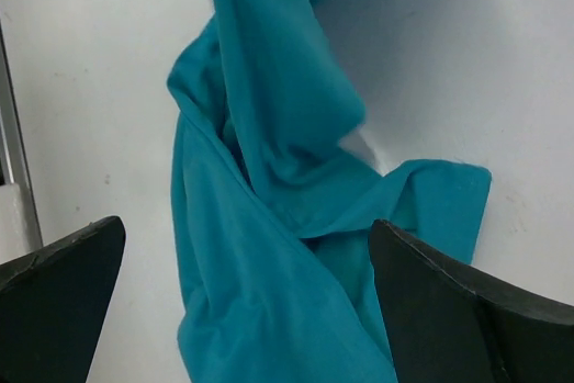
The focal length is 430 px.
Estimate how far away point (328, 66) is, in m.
0.274
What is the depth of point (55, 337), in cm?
10.1
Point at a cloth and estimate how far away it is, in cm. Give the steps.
Location: (284, 341)
Opposite edges: (173, 179), (486, 170)
Size in pixels = sqrt((486 - 173)^2 + (179 - 170)^2) = 313 px
Real size: about 24.0 cm
Depth = focal length * real size / size in pixels = 430 * 24.0 / 313 = 33.0 cm
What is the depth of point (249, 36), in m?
0.254
